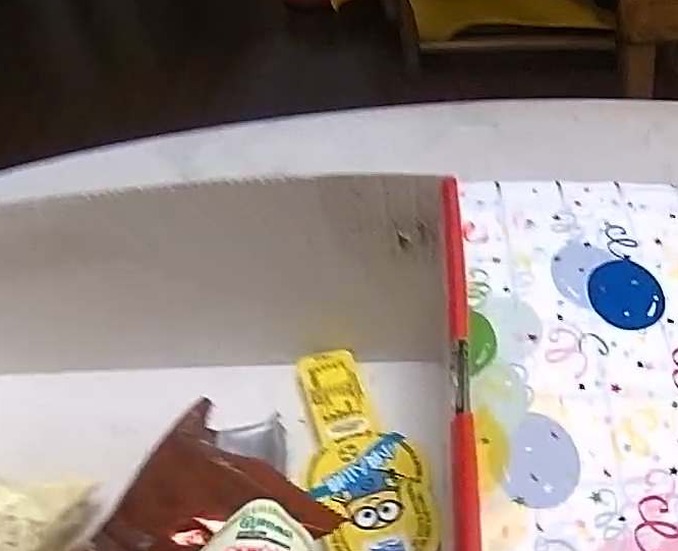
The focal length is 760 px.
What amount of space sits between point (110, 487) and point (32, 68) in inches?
102.39

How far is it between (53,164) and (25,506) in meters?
0.34

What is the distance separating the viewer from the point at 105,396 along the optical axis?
0.37 m

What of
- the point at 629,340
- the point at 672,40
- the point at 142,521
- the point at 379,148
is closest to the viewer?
the point at 142,521

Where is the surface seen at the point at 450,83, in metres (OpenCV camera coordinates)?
(0.304, -0.526, 2.001)

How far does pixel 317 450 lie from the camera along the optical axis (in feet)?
1.08

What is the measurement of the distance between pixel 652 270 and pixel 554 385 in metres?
0.10

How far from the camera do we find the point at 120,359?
37.5 centimetres

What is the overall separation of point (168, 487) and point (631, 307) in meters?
0.26

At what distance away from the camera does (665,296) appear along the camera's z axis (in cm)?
38.3

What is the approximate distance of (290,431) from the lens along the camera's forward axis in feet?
1.11

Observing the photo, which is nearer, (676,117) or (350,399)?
(350,399)

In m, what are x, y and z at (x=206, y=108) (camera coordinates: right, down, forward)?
(-0.362, -0.478, 2.087)

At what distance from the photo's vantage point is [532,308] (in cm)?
38.6

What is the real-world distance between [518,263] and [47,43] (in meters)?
2.77

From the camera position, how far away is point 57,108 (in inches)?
89.05

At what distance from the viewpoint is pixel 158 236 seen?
12.83 inches

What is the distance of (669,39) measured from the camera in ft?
2.29

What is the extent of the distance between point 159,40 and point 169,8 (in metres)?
0.30

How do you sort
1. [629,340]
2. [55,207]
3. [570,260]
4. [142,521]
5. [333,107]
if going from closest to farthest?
[142,521], [55,207], [629,340], [570,260], [333,107]

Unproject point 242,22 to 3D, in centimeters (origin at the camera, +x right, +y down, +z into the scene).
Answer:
(-31.2, -89.0, 253.7)

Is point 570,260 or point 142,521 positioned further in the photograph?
point 570,260

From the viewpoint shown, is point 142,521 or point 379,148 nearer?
point 142,521
